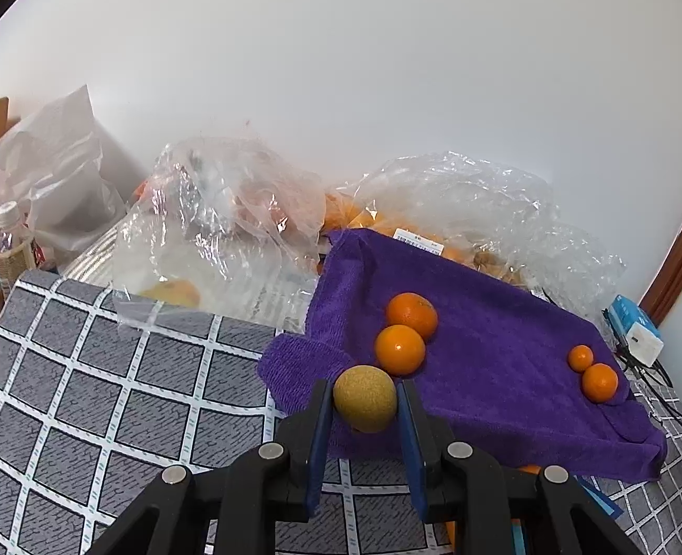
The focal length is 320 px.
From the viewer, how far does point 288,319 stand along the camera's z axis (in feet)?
0.77

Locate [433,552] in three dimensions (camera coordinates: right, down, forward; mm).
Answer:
(45, 137, 113)

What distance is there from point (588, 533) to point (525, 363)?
0.26 meters

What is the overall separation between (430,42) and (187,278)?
394 mm

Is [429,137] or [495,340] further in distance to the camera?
[429,137]

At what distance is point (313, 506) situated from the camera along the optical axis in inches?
2.50

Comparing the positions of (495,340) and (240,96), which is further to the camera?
(240,96)

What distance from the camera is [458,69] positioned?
34.1 centimetres

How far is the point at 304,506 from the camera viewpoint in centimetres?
6.1

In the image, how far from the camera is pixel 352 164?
0.41 meters

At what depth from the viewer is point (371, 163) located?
414 millimetres

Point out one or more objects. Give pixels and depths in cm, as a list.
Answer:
- purple towel (500, 363): 25.3 cm
- round yellow-brown fruit (365, 398): 10.2 cm

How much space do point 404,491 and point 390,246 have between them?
230mm

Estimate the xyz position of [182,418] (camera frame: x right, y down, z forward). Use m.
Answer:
(-0.085, 0.071, 0.142)

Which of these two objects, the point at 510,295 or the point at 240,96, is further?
the point at 240,96

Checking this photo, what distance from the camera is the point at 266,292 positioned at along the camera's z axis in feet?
0.83

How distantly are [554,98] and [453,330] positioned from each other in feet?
1.26

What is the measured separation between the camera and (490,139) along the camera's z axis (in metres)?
0.39
